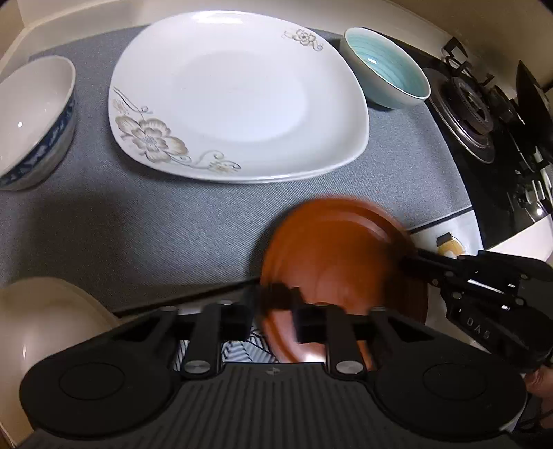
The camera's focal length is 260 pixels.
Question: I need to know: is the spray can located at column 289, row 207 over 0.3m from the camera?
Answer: spray can not visible

Question: Distance of the spot at pixel column 251, row 245 relative to the spot at pixel column 422, row 276 (m)?
Answer: 0.126

Question: Locate an orange plate and estimate the distance from the camera (m).
Answer: column 339, row 256, 0.162m

Question: Point to a teal bowl.
Answer: column 387, row 66

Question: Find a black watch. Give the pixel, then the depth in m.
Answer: no black watch visible

